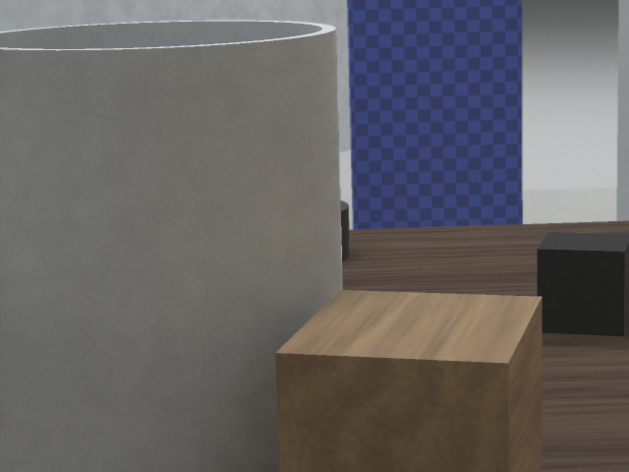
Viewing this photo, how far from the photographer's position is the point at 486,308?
31.9 cm

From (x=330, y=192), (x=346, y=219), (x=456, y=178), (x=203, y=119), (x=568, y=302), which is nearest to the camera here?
(x=203, y=119)

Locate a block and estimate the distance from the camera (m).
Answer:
(584,283), 0.477 m

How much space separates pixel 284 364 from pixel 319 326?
0.064 feet

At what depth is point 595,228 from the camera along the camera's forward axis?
0.638m

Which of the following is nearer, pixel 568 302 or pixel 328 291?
pixel 328 291

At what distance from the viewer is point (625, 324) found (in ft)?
1.580

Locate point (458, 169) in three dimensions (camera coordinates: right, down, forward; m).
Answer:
(0.295, -0.136, 3.244)

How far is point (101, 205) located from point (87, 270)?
0.014m

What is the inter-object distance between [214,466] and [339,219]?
2.50 inches

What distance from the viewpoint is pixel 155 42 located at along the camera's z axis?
0.395m

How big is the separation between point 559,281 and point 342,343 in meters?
0.195

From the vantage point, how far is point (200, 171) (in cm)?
32.1

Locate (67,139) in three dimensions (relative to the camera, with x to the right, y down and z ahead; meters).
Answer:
(-0.050, -0.019, 0.319)

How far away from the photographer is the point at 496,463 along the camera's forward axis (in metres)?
0.284

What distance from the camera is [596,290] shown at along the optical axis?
0.476 metres

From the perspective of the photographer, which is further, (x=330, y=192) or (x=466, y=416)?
(x=330, y=192)

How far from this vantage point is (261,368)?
0.335 metres
